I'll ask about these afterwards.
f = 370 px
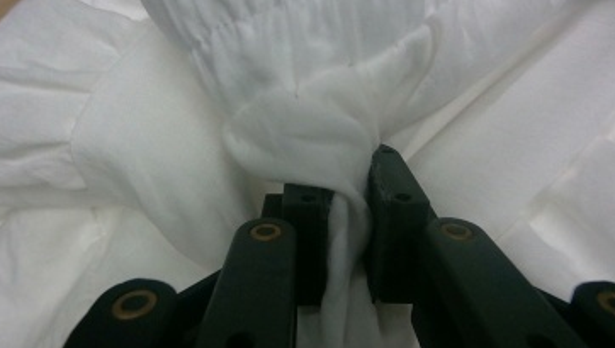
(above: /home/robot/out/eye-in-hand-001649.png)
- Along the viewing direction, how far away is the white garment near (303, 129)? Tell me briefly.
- Somewhere near 92 mm.
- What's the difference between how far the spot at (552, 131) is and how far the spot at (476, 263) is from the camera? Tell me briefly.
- 54 mm behind.
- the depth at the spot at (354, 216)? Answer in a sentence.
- It's about 89 mm away.
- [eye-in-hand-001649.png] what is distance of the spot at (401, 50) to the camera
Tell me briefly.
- Approximately 108 mm.
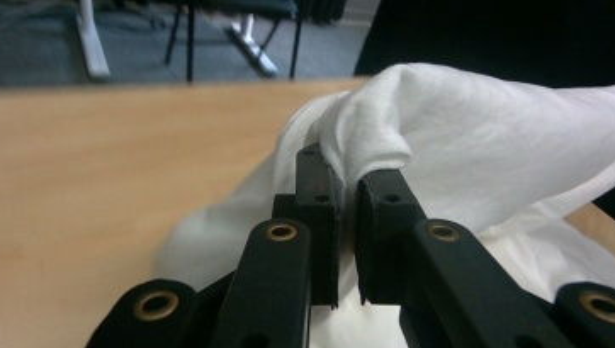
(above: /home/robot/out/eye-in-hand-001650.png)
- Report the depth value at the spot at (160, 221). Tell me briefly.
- 300 mm.
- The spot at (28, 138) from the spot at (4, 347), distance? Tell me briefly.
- 192 mm
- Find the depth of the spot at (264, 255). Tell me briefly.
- 66 mm from the camera.
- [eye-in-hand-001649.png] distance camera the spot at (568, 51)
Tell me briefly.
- Around 127 mm.
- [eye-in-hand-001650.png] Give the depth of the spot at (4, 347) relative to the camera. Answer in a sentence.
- It's 210 mm away.
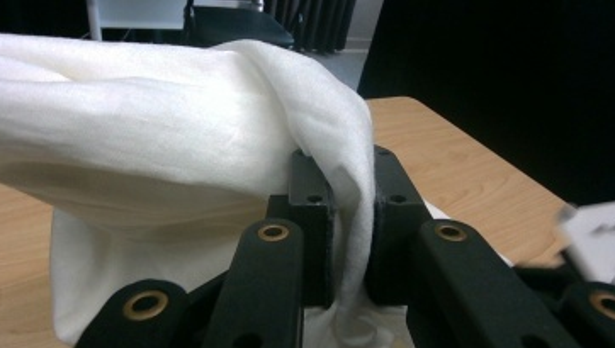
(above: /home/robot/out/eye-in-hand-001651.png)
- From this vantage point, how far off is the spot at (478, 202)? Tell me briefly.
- Depth: 473 mm.
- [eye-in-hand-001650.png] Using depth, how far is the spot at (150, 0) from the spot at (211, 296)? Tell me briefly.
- Close to 2323 mm.
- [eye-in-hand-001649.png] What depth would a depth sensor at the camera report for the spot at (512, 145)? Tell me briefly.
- 120 mm, roughly.
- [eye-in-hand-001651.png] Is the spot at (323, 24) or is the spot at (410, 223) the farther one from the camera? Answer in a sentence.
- The farther one is the spot at (323, 24).
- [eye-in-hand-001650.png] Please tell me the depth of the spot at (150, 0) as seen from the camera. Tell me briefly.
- Somewhere near 1993 mm.
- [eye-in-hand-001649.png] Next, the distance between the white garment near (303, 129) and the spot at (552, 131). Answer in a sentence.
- The distance is about 84 mm.
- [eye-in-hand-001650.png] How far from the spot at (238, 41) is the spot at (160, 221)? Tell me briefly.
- Best guess: 1875 mm.
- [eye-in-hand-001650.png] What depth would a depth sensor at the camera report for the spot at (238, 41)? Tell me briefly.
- Approximately 1992 mm.
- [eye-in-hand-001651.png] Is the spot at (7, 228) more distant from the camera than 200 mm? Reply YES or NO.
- YES.
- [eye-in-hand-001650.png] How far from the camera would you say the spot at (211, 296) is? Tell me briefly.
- 65 mm from the camera.
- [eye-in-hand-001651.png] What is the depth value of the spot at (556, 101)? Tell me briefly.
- Looks like 1113 mm.
